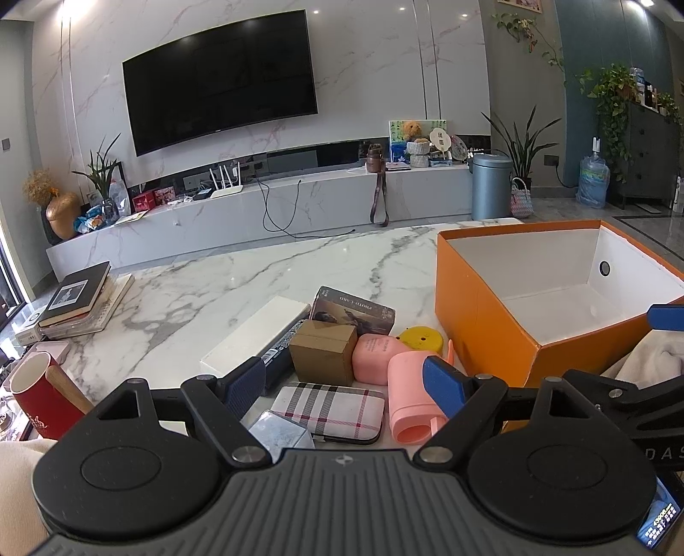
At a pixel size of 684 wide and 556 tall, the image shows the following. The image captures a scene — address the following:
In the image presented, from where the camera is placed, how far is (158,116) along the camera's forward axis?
60.81 inches

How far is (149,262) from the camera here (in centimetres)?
181.5

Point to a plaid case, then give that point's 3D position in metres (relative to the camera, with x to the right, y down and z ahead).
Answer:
(329, 411), at (-0.012, 0.114, 0.274)

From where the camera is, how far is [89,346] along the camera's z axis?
42.2 cm

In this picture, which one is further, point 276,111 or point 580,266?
point 276,111

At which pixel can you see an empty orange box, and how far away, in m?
(483, 325), 0.264 m

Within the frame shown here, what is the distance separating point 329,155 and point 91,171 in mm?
1740

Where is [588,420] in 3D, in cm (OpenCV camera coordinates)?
(6.4, 3.5, 5.9)

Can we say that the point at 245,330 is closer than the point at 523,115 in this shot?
Yes

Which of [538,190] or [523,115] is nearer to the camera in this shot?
[523,115]

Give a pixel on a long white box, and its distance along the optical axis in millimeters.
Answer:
(257, 332), 377 millimeters

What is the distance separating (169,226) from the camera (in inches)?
68.76

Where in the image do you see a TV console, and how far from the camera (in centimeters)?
(324,202), 179.1 centimeters

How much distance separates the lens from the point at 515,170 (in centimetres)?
186.3

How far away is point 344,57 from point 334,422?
2002 mm

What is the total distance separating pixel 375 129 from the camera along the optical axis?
72.28 inches

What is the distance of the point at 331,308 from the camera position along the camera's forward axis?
33.3cm

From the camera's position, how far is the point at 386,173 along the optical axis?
5.742 ft

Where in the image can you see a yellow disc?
(419, 340)

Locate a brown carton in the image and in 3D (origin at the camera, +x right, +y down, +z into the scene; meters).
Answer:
[323,357], at (-0.019, 0.069, 0.301)

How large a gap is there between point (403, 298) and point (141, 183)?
2.145m

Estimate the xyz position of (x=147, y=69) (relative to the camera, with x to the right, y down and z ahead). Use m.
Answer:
(-1.225, -1.353, 1.366)

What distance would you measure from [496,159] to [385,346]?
5.473ft
